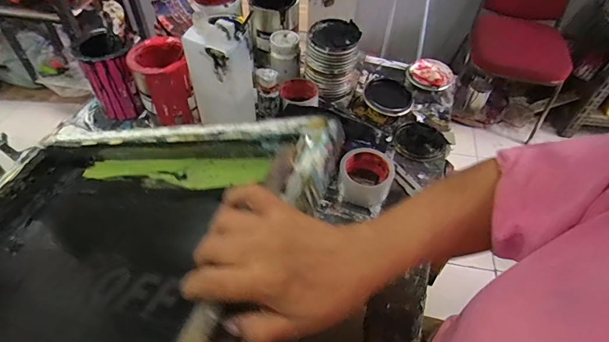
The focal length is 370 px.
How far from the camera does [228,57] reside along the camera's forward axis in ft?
1.909

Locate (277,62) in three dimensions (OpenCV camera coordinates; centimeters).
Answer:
(-5.7, -22.9, 78.4)

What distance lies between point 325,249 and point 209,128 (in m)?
0.285

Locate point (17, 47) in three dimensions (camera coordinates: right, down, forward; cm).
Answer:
(-130.7, -56.3, 169.4)

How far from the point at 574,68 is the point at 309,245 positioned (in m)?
1.861

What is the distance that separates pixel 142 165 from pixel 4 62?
2.150m

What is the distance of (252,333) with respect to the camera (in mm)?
262

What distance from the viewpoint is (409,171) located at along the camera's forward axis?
705mm

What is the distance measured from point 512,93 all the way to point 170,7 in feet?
6.173

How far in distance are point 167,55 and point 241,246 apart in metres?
0.532

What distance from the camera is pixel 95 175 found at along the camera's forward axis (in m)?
0.596

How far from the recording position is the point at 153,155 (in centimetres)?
55.9

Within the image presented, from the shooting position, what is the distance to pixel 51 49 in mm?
1908

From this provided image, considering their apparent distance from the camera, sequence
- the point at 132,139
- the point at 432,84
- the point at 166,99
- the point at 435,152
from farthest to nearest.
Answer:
the point at 432,84 → the point at 435,152 → the point at 166,99 → the point at 132,139

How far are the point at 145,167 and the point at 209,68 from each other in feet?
0.635

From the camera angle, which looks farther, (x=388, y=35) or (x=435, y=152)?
(x=388, y=35)

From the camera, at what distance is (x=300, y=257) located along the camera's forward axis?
0.279m

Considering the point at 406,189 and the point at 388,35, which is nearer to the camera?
the point at 406,189

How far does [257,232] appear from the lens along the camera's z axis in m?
0.282

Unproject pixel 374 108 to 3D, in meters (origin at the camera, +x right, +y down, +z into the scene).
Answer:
(0.140, -0.126, 0.749)

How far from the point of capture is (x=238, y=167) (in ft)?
1.607

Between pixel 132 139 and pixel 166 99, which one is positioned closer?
pixel 132 139

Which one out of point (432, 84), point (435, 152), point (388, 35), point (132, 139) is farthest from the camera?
point (388, 35)
